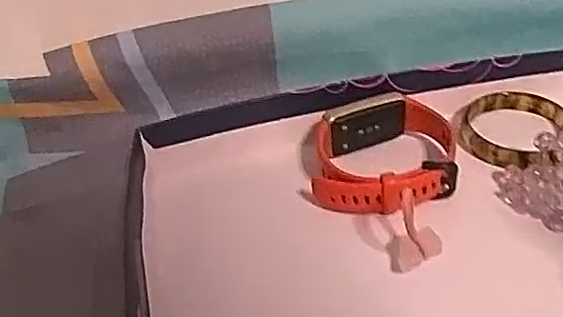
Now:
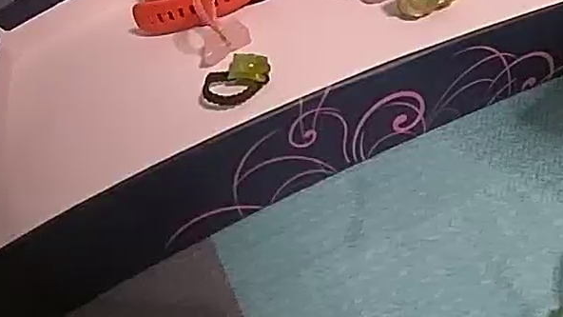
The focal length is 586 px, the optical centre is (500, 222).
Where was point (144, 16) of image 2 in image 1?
[325, 191]
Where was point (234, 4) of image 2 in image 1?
[419, 200]
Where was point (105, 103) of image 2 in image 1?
[285, 282]
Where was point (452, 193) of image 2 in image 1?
out of view
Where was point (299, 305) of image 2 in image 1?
out of view
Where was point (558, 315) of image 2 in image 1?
out of view
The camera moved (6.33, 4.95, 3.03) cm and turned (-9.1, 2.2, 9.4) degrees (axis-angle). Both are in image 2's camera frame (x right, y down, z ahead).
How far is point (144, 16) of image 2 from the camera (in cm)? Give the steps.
In image 1: (325, 191)
Lens distortion: too large to triangulate
Depth ≈ 20.5 cm
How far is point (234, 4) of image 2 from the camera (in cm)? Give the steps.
In image 1: (419, 200)
Lens distortion: too large to triangulate
Depth ≈ 22.1 cm
